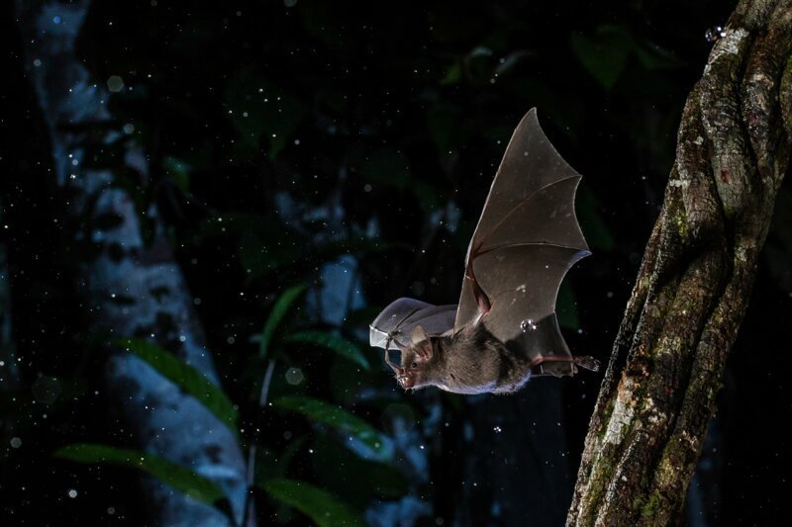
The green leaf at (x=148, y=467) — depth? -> 1.02 m
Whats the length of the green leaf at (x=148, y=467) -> 0.14 m
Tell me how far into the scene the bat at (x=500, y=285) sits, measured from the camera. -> 0.75 m
